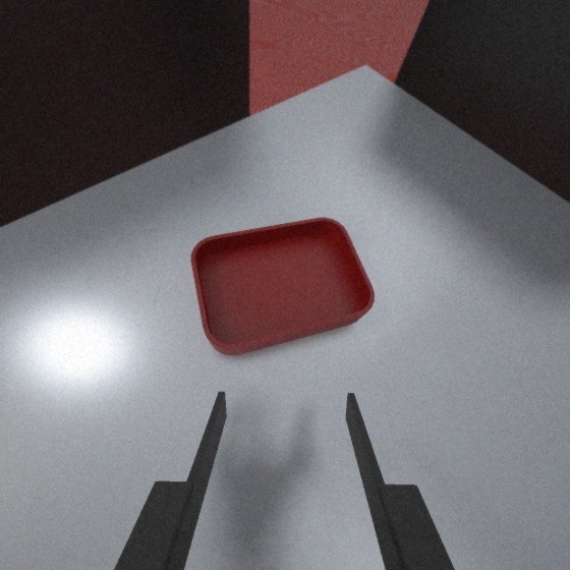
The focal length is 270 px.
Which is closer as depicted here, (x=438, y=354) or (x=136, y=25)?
(x=438, y=354)

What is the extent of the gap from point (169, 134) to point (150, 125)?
5.0 cm

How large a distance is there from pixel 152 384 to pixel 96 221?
166mm

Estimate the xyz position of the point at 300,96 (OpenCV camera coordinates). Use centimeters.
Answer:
(2.2, -26.2, 38.1)

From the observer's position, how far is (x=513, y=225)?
1.051 ft

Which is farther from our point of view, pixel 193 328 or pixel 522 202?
pixel 522 202

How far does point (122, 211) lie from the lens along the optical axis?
269 millimetres

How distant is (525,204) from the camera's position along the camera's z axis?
338mm

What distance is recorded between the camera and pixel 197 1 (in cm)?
48.4

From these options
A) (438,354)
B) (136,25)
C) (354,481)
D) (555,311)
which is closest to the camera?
(354,481)

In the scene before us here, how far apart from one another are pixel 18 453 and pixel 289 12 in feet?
8.071

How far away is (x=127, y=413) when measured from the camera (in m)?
0.197

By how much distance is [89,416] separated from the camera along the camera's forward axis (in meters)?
0.194

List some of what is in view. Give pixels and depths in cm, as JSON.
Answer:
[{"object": "tray", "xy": [278, 284], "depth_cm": 25.1}]

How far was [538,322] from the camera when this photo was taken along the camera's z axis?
26.8 centimetres

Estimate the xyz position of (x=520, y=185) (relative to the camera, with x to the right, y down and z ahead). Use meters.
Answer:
(0.302, -0.127, 0.352)

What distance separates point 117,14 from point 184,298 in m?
0.502

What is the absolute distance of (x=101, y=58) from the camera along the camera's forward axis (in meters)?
0.451
